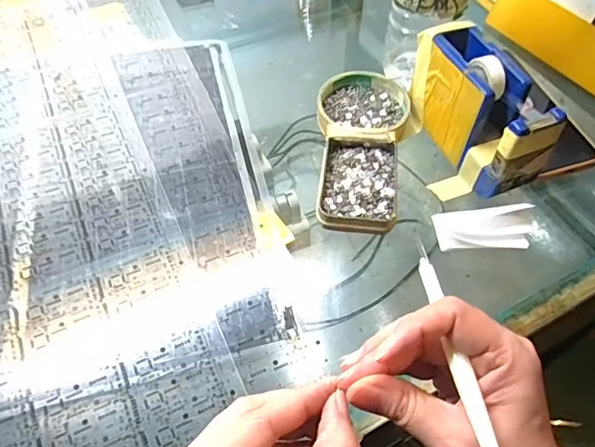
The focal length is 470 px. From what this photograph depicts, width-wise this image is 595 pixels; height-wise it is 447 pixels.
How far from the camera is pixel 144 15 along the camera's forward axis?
529mm

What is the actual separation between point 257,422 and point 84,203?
0.828 feet

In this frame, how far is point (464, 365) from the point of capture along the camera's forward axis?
21.4cm

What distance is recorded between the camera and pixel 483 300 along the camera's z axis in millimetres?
520

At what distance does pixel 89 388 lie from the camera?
0.952 ft

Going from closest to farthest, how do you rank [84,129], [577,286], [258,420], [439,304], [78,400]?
[258,420], [439,304], [78,400], [577,286], [84,129]

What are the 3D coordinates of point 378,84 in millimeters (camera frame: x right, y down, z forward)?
(78, -131, 449)

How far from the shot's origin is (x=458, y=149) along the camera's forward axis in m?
0.390

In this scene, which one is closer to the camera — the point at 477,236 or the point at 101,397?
the point at 101,397

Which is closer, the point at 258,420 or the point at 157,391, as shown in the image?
the point at 258,420

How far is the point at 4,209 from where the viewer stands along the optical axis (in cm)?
37.5

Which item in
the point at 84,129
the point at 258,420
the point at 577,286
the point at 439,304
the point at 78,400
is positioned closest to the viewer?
the point at 258,420

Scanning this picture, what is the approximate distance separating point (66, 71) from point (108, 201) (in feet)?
0.572

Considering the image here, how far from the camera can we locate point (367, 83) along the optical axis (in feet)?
1.491

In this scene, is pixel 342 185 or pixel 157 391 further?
pixel 342 185

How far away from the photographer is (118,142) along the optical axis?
0.417 meters

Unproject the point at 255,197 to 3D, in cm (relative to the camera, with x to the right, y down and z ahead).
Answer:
(-3.2, -2.0, 37.3)

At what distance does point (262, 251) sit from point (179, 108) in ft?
0.583

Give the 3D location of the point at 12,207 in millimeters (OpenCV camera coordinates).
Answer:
(-214, -11, 376)

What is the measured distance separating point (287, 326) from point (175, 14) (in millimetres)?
522

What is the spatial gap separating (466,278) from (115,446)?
1.309 ft

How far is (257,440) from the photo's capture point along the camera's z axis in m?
0.191

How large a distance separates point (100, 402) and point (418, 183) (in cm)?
45.0
